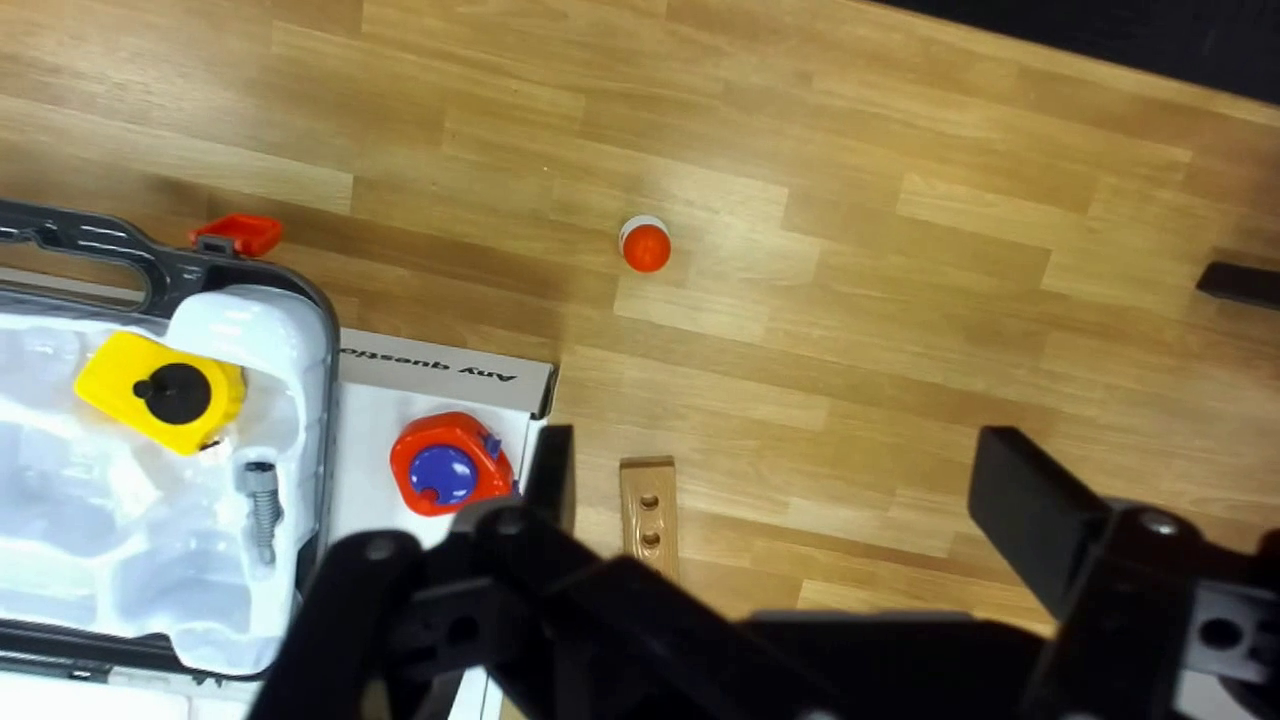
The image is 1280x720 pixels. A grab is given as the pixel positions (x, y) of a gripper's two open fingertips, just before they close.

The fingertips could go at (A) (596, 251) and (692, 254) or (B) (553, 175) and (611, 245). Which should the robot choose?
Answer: A

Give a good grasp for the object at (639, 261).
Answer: [[607, 243], [683, 243]]

